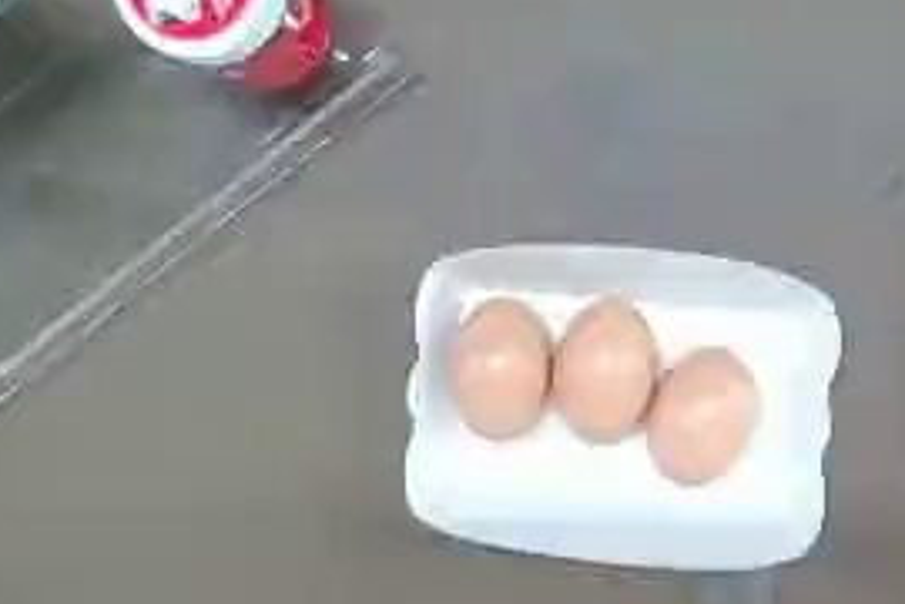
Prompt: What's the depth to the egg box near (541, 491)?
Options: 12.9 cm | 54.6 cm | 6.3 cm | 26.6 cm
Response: 54.6 cm

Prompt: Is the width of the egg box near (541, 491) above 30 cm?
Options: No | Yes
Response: No

